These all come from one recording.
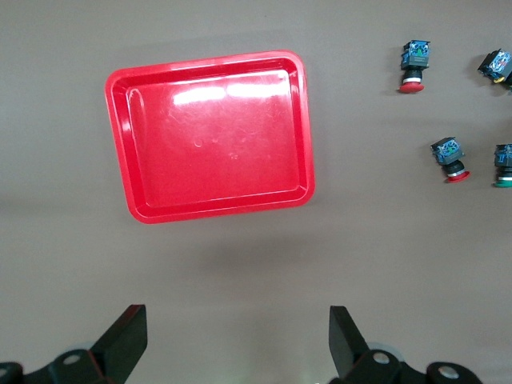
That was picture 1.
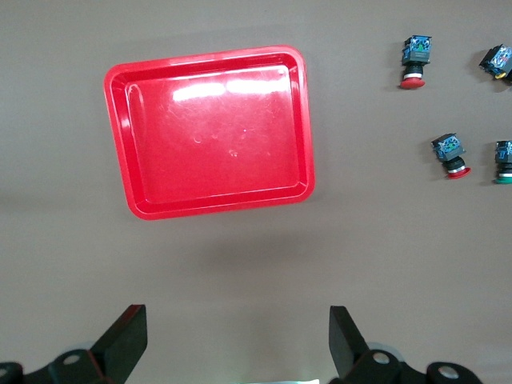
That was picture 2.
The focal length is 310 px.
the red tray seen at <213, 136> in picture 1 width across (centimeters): 33.2
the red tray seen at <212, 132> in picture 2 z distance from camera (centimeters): 54.8
